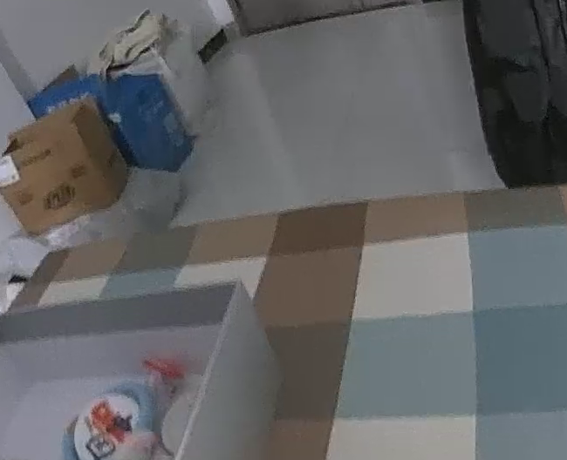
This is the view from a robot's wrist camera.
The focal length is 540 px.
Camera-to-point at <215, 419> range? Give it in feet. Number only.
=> 0.6
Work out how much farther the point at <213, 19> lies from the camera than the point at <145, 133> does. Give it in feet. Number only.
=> 3.6
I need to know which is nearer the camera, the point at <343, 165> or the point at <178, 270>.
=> point at <178, 270>
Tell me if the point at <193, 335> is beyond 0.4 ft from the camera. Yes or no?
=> Yes.
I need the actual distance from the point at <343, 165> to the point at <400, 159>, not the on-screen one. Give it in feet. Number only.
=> 0.5
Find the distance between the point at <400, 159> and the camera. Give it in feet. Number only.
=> 4.0
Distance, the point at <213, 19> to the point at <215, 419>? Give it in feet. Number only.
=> 8.5
